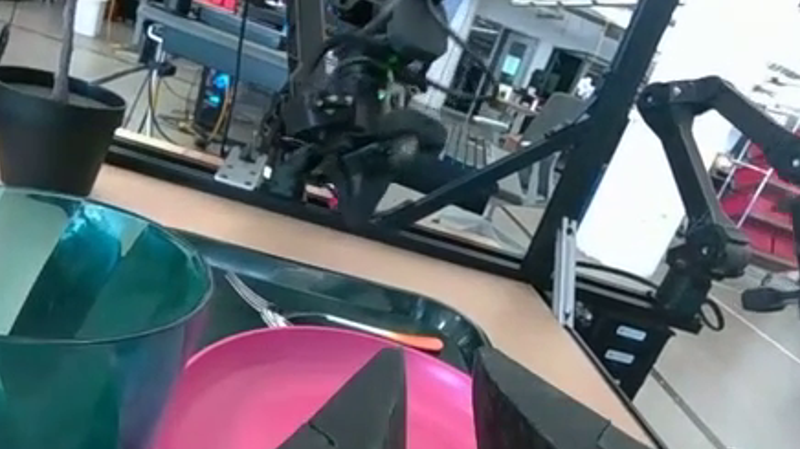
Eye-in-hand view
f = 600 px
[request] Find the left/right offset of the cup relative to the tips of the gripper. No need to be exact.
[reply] left by 130 mm
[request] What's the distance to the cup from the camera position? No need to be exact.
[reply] around 188 mm
